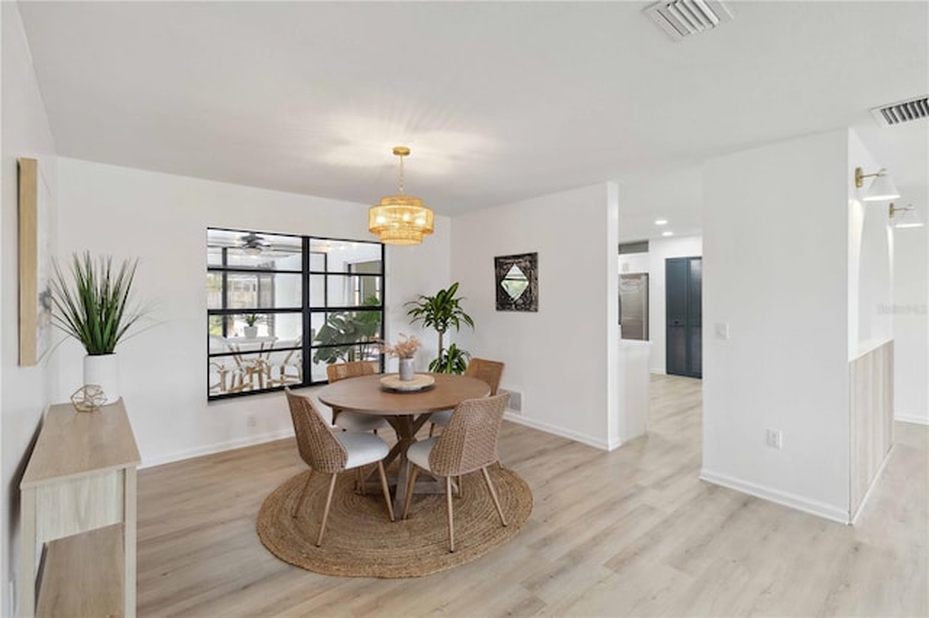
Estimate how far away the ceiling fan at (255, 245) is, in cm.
437.1
